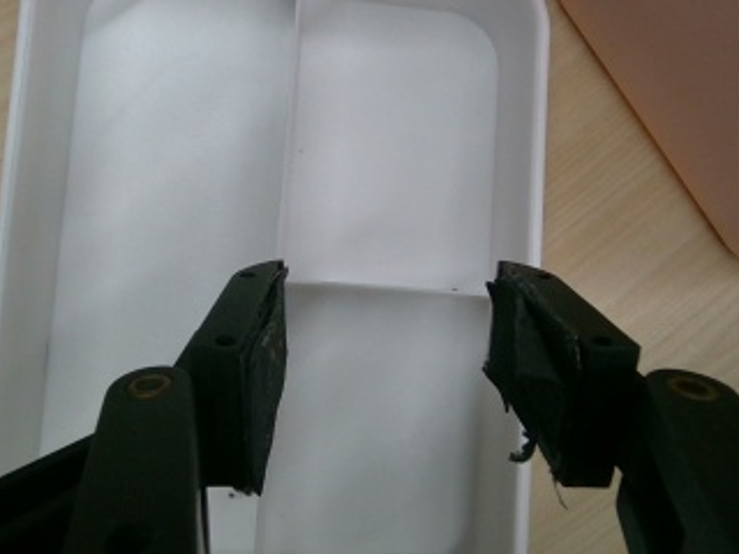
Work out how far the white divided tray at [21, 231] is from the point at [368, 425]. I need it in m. 0.125 m.
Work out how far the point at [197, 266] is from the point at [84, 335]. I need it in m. 0.044 m.
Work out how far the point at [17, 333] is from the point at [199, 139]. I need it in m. 0.084 m.
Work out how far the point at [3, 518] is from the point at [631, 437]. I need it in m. 0.084 m.
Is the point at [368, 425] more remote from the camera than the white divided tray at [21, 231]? Yes.
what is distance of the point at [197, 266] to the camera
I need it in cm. 16.9 cm.
